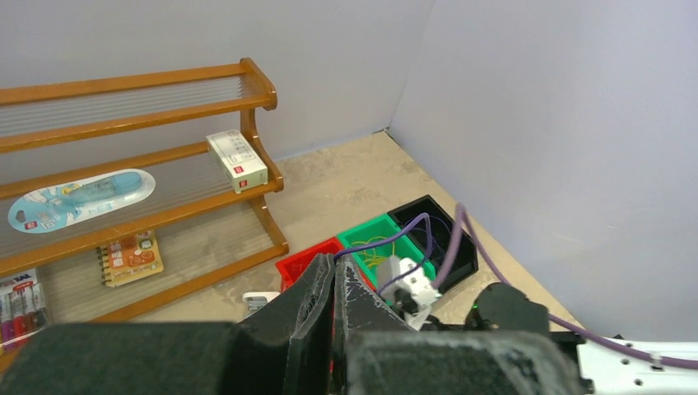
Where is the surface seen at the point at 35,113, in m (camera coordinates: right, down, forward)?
(-0.366, -0.100, 0.402)

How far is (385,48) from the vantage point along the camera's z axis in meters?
0.803

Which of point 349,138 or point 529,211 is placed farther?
point 349,138

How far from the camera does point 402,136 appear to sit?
1015mm

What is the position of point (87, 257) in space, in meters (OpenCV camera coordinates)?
(-0.436, 0.092, 0.571)

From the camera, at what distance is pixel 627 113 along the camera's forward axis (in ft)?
1.930

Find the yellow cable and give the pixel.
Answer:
(378, 248)

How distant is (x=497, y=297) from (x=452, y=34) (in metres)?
0.661

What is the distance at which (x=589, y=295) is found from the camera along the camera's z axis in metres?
0.737

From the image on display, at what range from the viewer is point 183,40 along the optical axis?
528mm

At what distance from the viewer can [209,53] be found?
566 millimetres

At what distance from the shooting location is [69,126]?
0.403 m

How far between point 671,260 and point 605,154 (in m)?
0.211

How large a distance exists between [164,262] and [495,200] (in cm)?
71.5

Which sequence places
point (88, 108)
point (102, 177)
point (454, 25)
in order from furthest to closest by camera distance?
point (454, 25) → point (102, 177) → point (88, 108)

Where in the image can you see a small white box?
(236,160)

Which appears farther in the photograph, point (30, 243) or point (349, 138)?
point (349, 138)

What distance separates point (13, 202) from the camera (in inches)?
18.08

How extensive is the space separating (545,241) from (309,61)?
634 mm
